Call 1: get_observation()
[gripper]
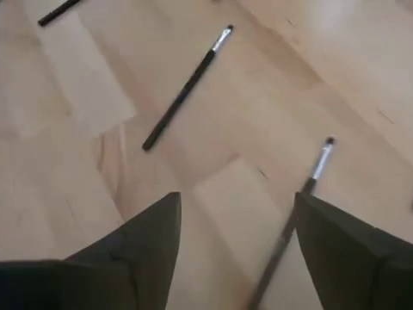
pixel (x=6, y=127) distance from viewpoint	237 millimeters
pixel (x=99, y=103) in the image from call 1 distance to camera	236 millimeters
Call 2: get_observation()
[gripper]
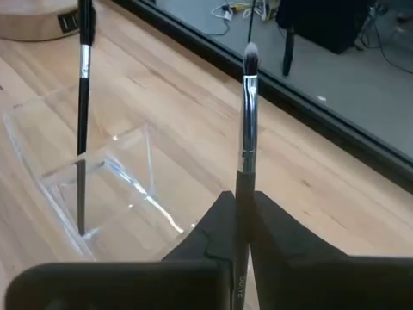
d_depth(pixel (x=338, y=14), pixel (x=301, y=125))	1544 millimeters
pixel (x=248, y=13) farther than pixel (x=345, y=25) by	465 millimeters
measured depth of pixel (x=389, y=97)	1724 millimeters
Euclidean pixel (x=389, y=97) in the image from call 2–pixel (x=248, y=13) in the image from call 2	1296 millimeters
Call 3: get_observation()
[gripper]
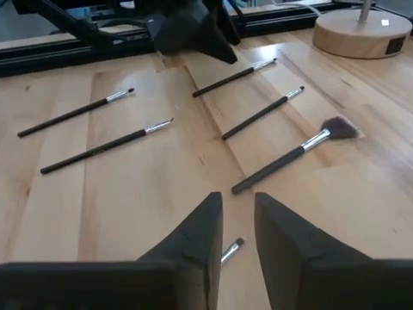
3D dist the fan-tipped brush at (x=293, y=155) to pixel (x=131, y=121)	179 millimeters
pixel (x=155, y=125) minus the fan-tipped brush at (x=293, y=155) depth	51 millimeters
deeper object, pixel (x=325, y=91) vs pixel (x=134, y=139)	pixel (x=325, y=91)
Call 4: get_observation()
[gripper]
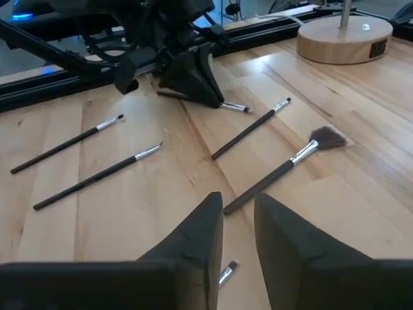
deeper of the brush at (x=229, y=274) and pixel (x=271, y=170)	pixel (x=271, y=170)
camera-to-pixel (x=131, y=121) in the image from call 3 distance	317 millimeters
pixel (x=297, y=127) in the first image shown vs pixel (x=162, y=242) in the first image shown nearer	pixel (x=162, y=242) in the first image shown
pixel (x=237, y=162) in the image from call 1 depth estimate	200 millimeters
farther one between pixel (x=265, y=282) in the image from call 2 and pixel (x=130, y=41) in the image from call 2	pixel (x=130, y=41) in the image from call 2
